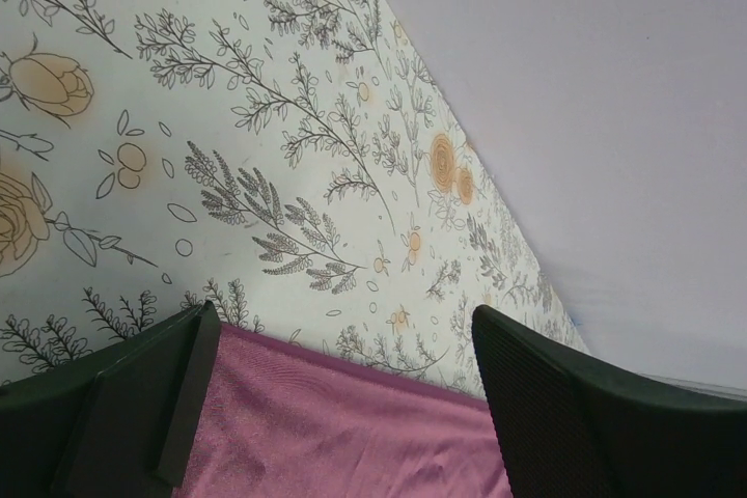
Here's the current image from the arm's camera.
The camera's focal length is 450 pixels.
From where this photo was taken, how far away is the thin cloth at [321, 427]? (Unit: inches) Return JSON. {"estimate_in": 8.0}
